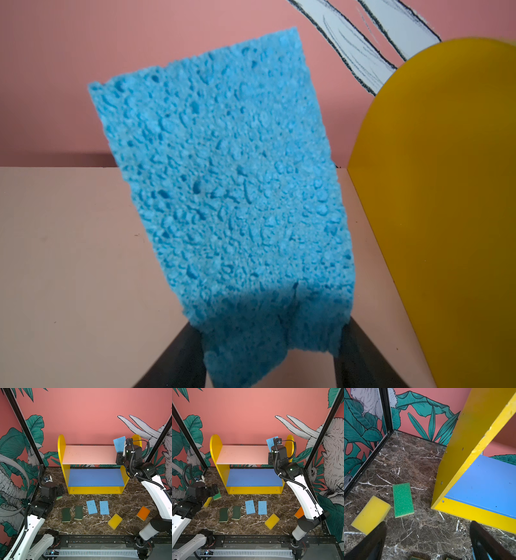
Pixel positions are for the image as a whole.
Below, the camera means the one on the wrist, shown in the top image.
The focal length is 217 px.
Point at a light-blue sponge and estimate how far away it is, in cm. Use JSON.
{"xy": [223, 189], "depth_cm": 7.0}
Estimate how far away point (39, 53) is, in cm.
35.3
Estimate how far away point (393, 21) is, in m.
0.330
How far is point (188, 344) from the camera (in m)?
0.072
